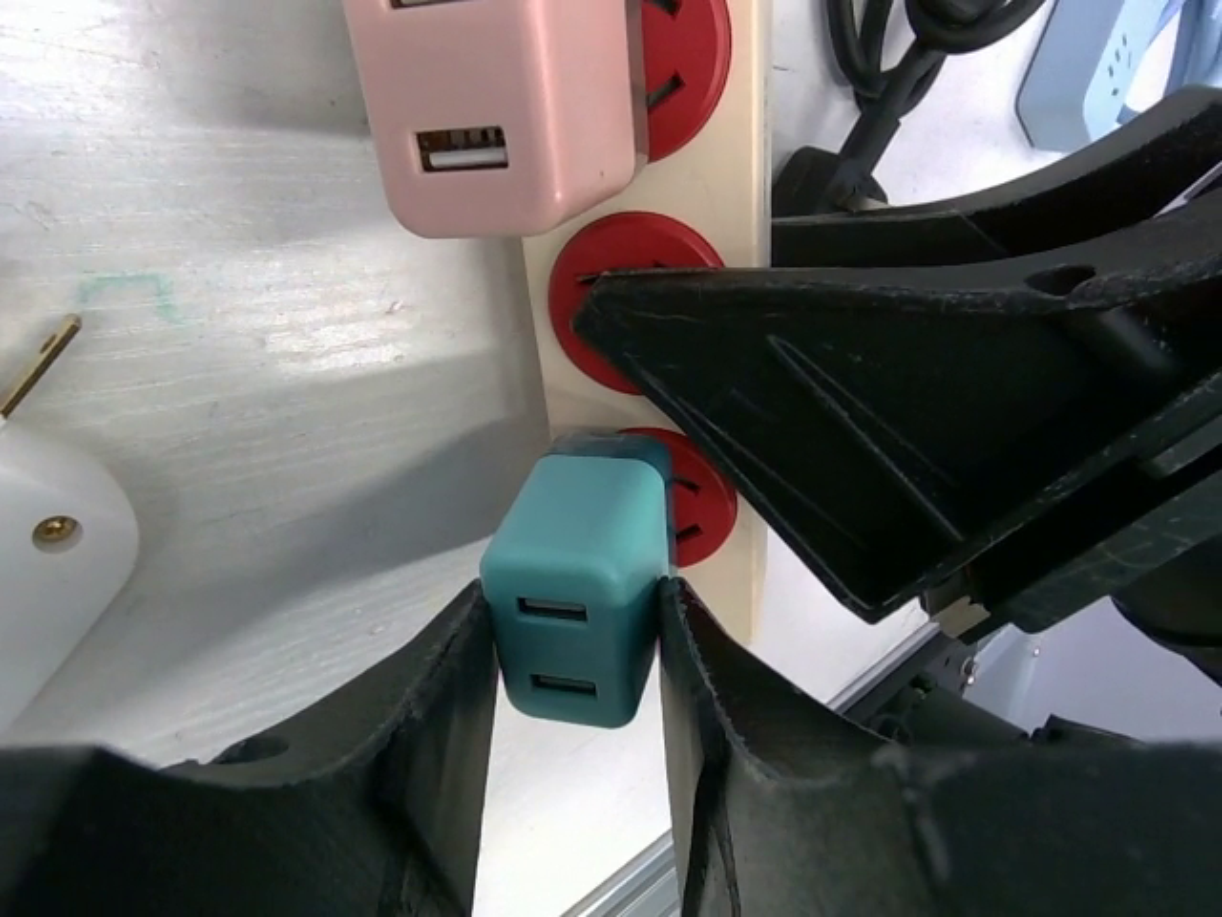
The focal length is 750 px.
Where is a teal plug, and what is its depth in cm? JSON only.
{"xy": [575, 564], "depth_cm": 12.1}
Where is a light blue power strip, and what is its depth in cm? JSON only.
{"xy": [1096, 39], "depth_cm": 28.6}
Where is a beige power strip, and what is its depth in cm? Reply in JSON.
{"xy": [711, 186], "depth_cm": 12.7}
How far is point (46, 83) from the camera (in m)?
0.10
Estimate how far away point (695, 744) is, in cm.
8.6
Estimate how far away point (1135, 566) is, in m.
0.12
